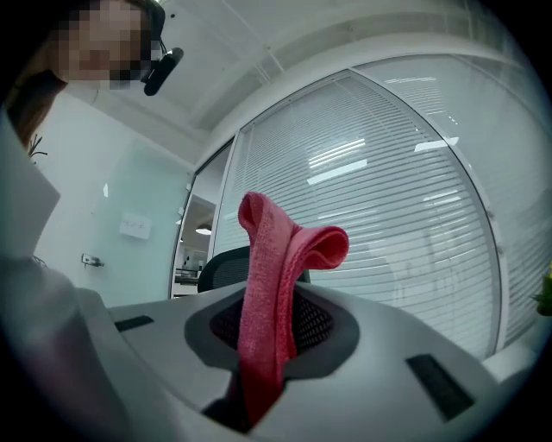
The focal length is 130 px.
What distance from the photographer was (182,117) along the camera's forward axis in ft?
5.265

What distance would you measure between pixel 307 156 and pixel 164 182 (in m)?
1.594

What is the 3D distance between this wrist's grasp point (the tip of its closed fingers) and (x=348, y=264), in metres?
0.311

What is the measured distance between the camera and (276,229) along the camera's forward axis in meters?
0.088

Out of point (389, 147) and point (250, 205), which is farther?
point (389, 147)

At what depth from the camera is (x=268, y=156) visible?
0.721m

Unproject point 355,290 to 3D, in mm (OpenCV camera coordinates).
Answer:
(211, 193, 289)

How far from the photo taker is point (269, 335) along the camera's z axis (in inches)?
2.49

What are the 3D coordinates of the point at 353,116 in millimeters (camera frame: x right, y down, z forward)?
(357, -475, 463)

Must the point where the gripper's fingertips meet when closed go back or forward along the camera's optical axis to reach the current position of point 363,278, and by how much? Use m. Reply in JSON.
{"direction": "forward", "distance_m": 0.181}

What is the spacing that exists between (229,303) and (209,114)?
8.835ft

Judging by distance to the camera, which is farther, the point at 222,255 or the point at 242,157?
the point at 242,157

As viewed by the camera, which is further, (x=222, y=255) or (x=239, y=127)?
(x=239, y=127)

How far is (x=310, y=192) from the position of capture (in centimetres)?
47.5

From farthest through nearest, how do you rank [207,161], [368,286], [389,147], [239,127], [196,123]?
[196,123]
[207,161]
[239,127]
[389,147]
[368,286]

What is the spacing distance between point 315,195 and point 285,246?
0.409 meters

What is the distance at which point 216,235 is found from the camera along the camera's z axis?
2.291ft

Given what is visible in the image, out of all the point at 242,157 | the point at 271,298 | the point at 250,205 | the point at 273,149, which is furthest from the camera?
the point at 242,157

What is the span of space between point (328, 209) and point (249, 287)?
394 mm

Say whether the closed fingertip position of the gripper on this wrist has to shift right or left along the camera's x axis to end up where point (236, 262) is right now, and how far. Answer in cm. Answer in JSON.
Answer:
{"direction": "left", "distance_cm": 9.5}

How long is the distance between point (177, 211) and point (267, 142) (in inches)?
50.30

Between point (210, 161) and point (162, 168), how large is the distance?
0.602m

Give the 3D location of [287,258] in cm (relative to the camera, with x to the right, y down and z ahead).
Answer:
(0.7, 2.6, 8.2)

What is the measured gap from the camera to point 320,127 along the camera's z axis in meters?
0.561

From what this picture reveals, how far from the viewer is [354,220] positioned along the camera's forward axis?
0.351 meters

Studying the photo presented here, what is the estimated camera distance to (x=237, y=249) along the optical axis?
1.090 feet

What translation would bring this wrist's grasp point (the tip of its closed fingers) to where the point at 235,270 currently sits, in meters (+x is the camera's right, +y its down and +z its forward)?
(-0.099, 0.081, 0.203)
